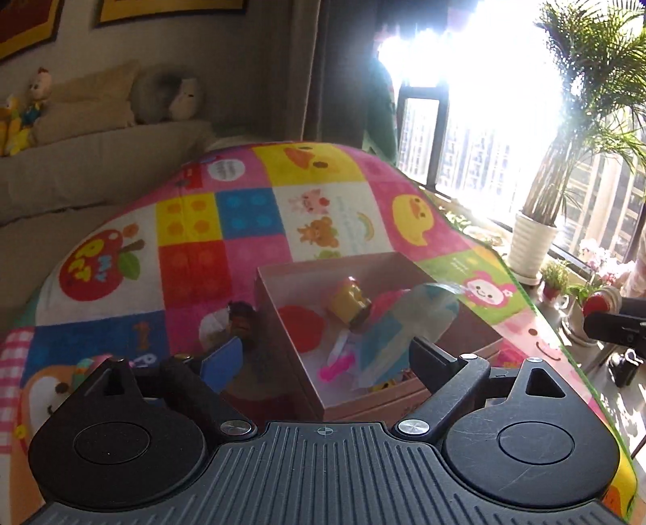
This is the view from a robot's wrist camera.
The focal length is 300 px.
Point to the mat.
(194, 227)
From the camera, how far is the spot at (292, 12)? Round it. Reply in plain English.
Approximately 0.7 metres.
